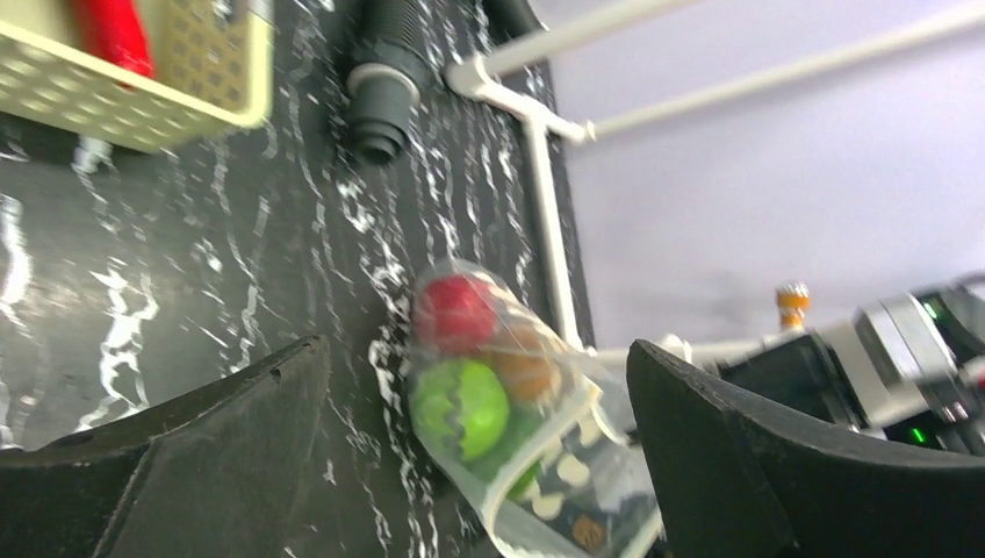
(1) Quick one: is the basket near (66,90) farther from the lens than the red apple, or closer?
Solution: closer
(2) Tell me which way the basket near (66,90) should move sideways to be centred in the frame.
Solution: right
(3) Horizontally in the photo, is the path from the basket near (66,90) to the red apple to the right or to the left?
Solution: right
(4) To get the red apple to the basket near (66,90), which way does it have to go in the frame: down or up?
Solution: up
